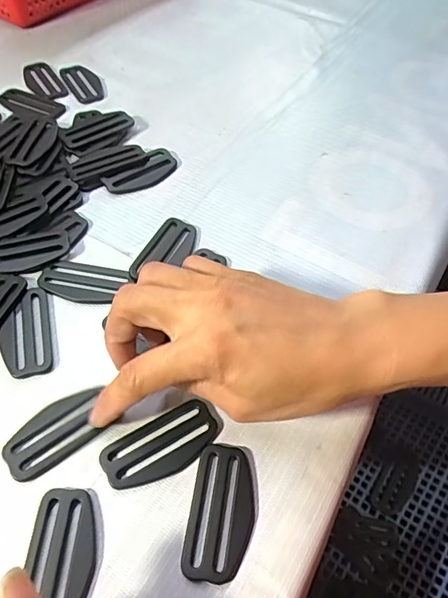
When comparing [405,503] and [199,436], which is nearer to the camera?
[199,436]

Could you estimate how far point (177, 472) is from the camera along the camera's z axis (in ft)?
0.756

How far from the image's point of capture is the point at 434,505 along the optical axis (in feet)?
1.287

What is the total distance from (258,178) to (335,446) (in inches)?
8.29

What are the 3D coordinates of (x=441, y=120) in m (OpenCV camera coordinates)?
(0.197, -0.162, 0.422)

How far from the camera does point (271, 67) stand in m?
0.451

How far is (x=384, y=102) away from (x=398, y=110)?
0.017 meters

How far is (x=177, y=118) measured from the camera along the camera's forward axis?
0.399 m

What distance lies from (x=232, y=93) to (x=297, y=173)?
0.115m

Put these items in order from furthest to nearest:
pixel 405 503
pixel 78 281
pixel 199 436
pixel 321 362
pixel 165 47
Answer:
1. pixel 165 47
2. pixel 405 503
3. pixel 78 281
4. pixel 199 436
5. pixel 321 362

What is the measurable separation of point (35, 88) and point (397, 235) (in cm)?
33.8

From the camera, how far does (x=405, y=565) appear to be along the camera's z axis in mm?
369

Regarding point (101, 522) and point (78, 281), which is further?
point (78, 281)

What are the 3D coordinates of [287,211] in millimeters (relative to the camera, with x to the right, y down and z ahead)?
(47, -64, 342)

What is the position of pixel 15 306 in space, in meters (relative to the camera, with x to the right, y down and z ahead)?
(-0.125, 0.005, 0.280)

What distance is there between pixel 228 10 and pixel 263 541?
0.533m

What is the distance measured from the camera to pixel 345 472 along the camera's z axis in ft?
0.771

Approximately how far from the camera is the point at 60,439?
0.236m

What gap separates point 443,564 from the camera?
366mm

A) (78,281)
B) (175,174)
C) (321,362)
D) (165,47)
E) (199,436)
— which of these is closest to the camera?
(321,362)

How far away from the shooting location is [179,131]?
0.390 m

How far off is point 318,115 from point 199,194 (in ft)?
0.475
